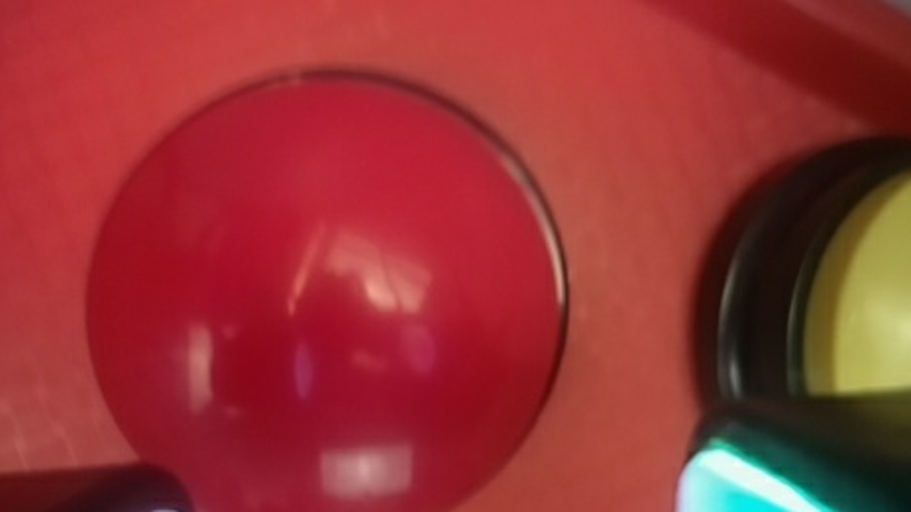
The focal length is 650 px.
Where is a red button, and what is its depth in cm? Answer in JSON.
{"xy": [328, 301], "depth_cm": 9.5}
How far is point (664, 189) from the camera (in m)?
0.138
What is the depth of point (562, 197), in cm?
13.5
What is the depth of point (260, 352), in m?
0.095
